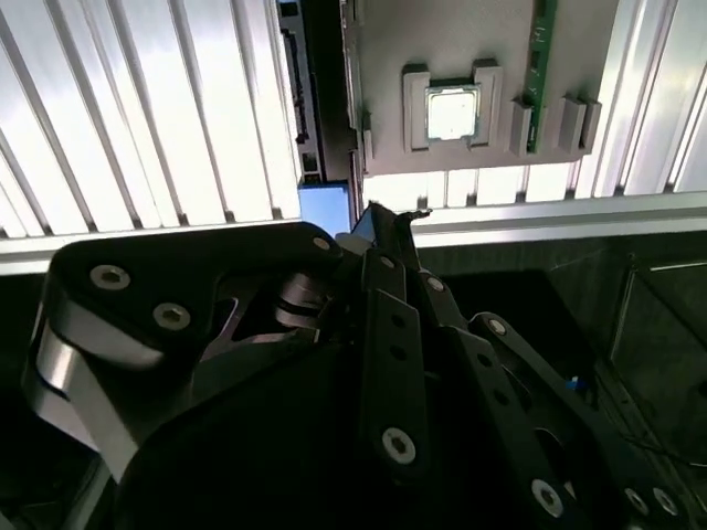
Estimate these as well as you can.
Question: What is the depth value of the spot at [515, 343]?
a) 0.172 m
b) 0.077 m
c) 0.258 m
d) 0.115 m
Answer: d

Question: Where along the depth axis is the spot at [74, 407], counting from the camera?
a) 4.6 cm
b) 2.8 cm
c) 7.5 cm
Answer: c

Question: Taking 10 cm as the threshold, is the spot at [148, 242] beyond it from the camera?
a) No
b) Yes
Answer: a

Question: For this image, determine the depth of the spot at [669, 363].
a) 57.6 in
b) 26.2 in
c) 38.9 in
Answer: a

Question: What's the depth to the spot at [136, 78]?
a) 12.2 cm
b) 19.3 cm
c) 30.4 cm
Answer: c

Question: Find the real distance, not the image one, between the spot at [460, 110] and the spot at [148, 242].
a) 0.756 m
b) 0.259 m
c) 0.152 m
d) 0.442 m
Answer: b

